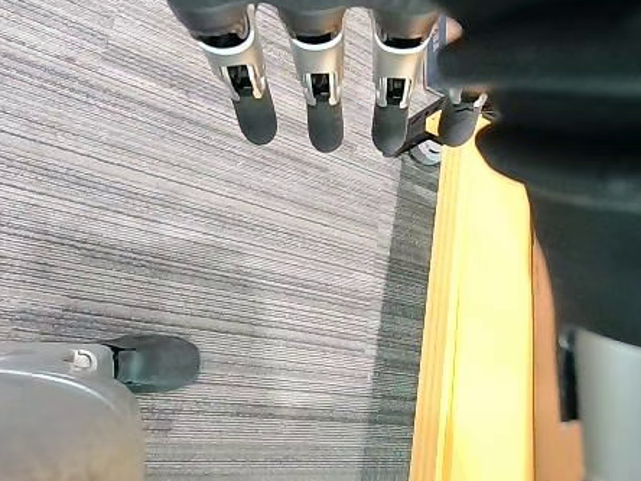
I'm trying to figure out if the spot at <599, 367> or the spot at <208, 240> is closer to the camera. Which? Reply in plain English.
Looking at the spot at <599, 367> and the spot at <208, 240>, the camera sits closer to the spot at <599, 367>.
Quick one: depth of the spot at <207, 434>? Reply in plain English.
From where the picture was taken, the spot at <207, 434> is about 58.8 cm away.
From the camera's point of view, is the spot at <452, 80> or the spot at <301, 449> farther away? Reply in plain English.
Of the spot at <301, 449> and the spot at <452, 80>, the one farther from the camera is the spot at <301, 449>.
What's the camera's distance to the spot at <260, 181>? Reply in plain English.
The image puts the spot at <260, 181> at a depth of 67.1 cm.
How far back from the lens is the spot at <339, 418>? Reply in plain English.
From where the picture was taken, the spot at <339, 418> is about 67.4 cm away.
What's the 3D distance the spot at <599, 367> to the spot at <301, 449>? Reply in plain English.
Going straight from the spot at <599, 367> to the spot at <301, 449> covers 64.3 cm.
